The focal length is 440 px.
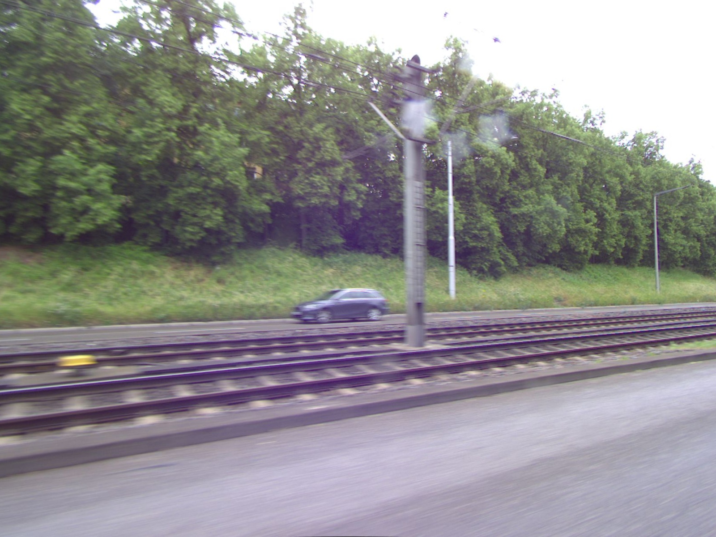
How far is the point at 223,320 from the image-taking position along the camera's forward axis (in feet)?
61.7

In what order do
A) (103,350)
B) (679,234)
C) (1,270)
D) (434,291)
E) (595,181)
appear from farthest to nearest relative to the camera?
(679,234) → (595,181) → (434,291) → (1,270) → (103,350)

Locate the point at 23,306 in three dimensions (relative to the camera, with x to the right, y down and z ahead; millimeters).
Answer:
(-11747, 1297, 15281)

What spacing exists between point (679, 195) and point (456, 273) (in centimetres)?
4544

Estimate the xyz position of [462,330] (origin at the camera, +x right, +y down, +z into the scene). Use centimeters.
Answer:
(313, 179, 1317)

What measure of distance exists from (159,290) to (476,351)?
14.4m

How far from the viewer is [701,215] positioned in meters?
61.5

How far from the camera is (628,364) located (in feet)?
24.7

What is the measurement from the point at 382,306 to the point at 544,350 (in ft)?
34.0

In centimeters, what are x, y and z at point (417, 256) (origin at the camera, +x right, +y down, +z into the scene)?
(143, -29, 1065)

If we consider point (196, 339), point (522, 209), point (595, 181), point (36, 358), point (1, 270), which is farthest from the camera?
point (595, 181)

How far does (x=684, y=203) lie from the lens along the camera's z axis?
59384mm

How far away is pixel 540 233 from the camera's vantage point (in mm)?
36435

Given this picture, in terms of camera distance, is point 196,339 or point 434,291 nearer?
point 196,339

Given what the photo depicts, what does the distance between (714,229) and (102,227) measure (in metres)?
74.8

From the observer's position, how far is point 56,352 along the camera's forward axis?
8703 mm

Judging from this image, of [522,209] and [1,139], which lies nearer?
[1,139]

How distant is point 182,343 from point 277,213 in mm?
32626

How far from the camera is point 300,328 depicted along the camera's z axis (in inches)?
513

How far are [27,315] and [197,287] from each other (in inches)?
263

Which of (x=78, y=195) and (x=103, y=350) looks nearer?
(x=103, y=350)

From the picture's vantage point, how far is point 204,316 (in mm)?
18658

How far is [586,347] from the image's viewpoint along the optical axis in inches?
401
